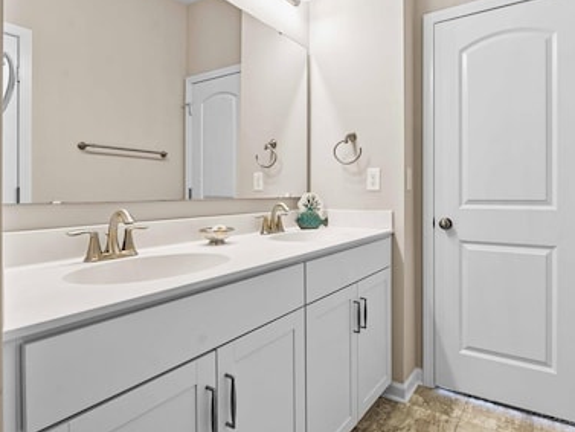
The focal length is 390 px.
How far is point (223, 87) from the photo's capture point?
1.77 meters

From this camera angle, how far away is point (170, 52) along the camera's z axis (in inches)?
63.0

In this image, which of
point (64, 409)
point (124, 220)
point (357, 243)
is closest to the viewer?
point (64, 409)

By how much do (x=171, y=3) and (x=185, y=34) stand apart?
0.11 m

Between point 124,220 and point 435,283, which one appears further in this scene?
point 435,283

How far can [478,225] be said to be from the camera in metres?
1.80

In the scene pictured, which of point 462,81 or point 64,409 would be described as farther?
point 462,81

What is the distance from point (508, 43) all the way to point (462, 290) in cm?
119

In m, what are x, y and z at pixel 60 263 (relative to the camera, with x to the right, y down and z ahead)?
(-0.65, 0.14, 1.23)

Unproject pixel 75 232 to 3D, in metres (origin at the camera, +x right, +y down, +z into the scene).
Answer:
(-0.62, 0.05, 1.25)

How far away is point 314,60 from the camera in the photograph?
2.25 metres

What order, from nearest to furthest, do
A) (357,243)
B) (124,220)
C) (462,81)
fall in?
(124,220)
(357,243)
(462,81)

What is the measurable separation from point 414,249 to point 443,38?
1077 mm

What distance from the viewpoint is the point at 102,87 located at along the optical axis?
1.40 meters

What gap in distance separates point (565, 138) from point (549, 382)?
110cm

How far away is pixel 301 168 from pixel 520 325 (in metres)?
1.37

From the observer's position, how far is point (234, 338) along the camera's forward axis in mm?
985

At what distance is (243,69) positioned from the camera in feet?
6.19

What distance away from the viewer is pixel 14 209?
120 centimetres

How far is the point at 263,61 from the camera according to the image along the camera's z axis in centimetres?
200

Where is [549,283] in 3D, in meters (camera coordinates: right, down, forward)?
(1.19, 0.30, 1.61)

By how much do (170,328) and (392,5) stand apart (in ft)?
6.07

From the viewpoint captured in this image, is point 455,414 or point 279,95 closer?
point 455,414
